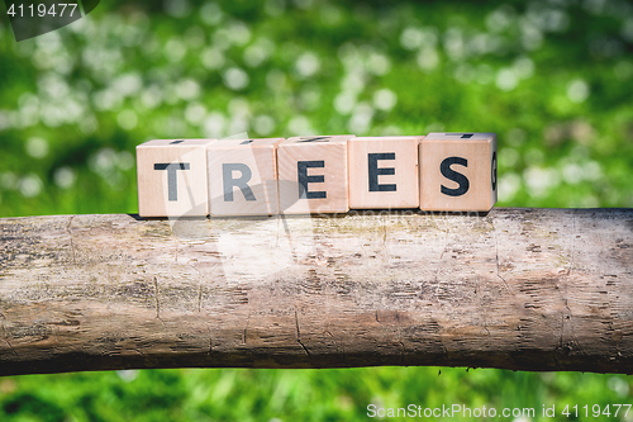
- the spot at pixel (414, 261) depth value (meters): 0.316
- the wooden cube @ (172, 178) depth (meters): 0.341
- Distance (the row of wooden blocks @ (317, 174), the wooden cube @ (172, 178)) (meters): 0.061
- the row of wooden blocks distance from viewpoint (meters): 0.337
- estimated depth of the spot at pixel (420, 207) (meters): 0.335
